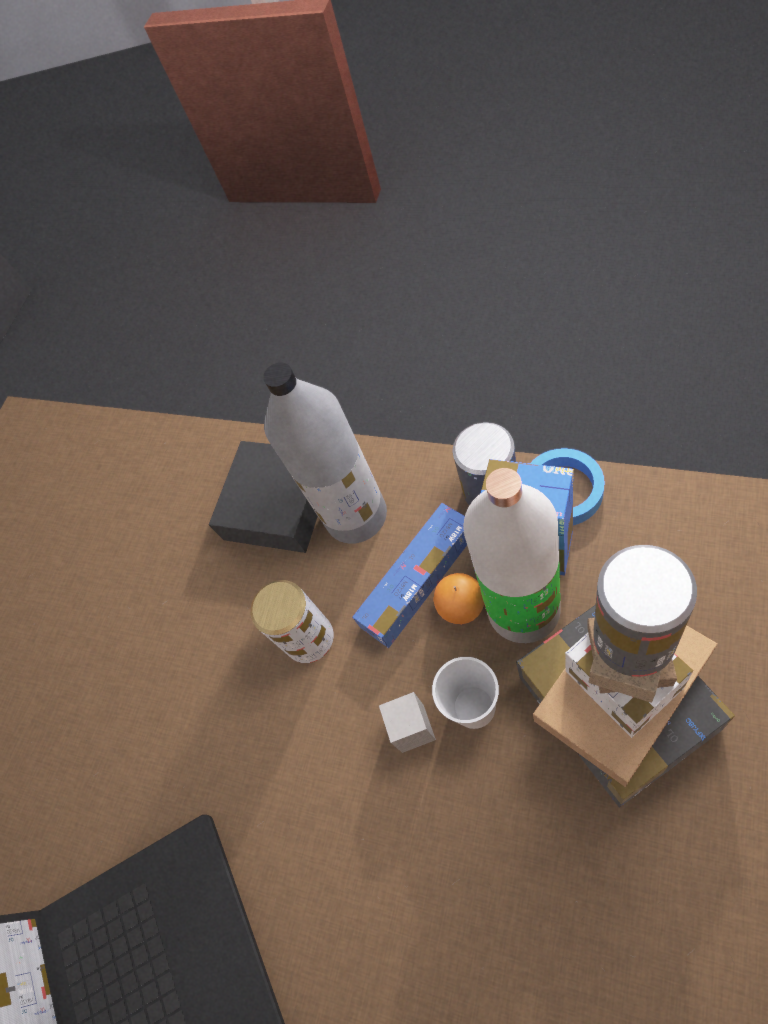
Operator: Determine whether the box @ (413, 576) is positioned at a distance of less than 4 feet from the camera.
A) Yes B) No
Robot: A
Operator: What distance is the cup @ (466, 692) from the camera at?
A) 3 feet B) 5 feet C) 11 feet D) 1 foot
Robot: A
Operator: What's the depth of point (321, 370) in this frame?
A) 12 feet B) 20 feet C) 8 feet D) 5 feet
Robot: C
